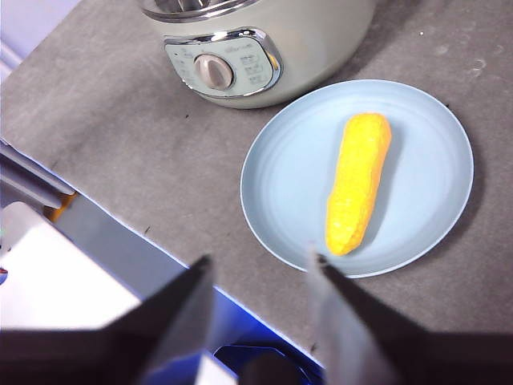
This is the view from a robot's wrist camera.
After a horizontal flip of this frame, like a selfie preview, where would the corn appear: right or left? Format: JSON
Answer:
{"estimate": "left"}
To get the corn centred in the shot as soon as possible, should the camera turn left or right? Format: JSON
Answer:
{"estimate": "right"}
